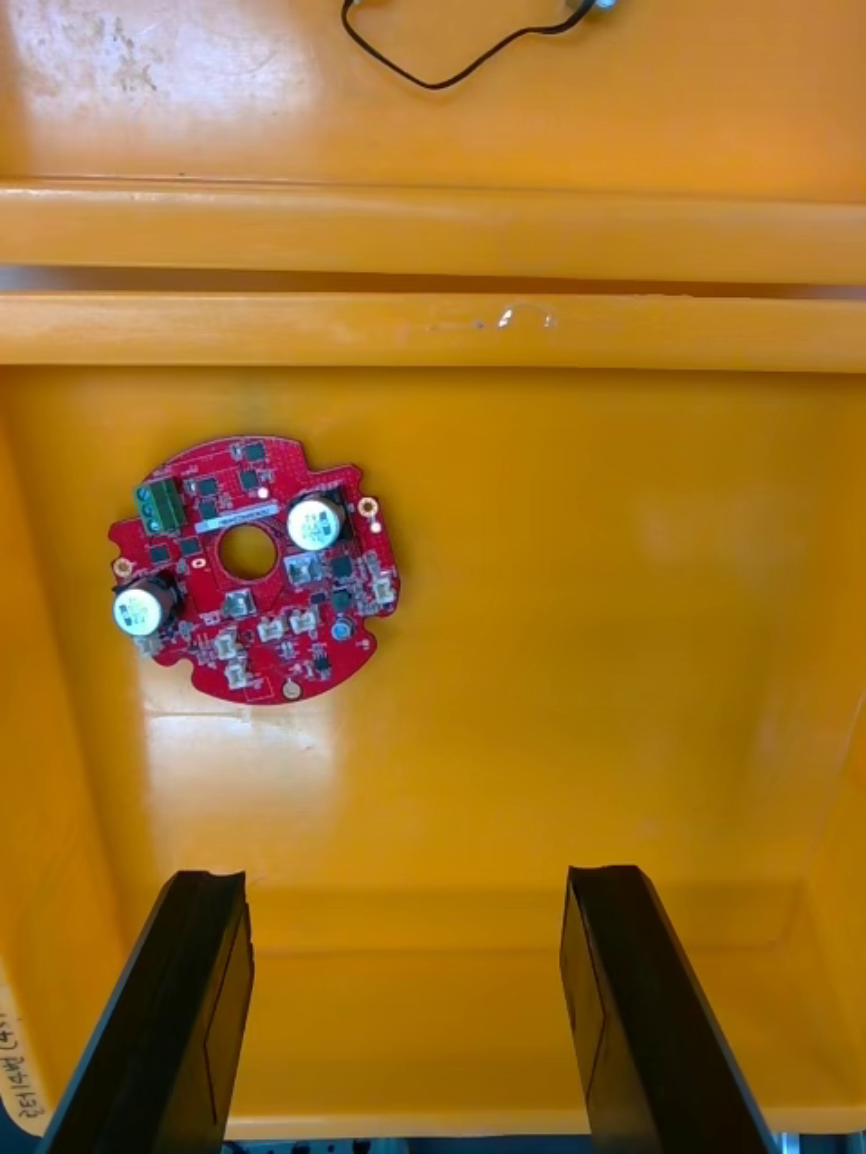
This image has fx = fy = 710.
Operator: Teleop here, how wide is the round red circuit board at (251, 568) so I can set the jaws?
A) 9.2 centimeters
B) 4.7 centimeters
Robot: A
